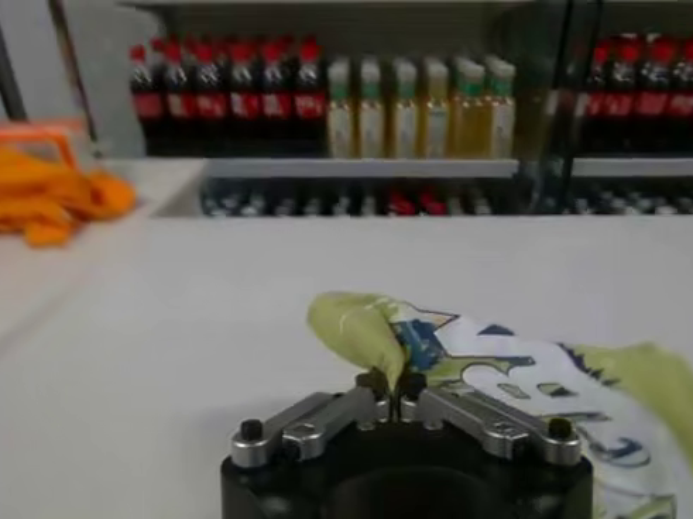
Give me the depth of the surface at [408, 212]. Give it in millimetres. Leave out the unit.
1113
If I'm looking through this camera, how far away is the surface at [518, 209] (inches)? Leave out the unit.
42.1
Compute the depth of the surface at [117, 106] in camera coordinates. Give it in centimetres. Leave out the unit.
109.3
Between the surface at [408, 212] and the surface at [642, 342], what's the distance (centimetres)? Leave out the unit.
78.2
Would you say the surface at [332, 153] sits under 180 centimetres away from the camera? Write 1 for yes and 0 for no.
1
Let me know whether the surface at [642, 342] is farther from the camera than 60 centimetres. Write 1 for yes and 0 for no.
0
